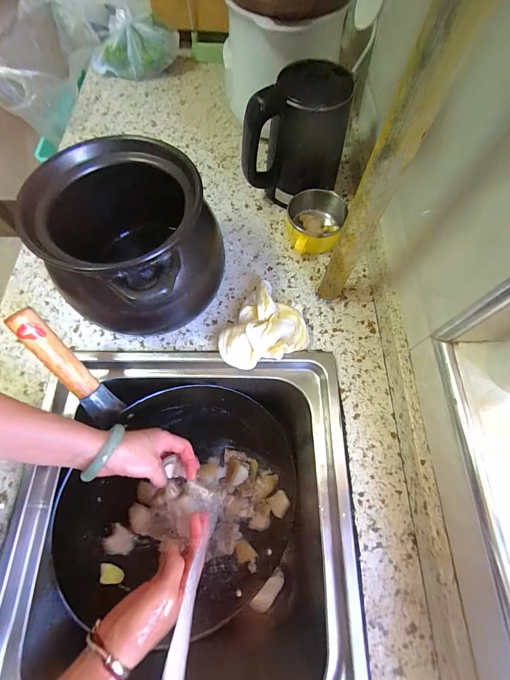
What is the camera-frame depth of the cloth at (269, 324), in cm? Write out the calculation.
Edges: (292, 305), (234, 368)
Actual size across the line of sight ≈ 12.3 cm
Apparent size = √((292 - 234)² + (368 - 305)²) = 86 px
Focal length ≈ 300 px
Distance from the camera = focal length · actual size / apparent size = 300 · 12.3 / 86 = 42.9 cm
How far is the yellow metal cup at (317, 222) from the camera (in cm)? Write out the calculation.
Edges: (316, 189), (316, 255)
Actual size across the line of sight ≈ 10.9 cm
Apparent size = 255 - 189 = 66 px
Distance from the camera = focal length · actual size / apparent size = 300 · 10.9 / 66 = 49.5 cm
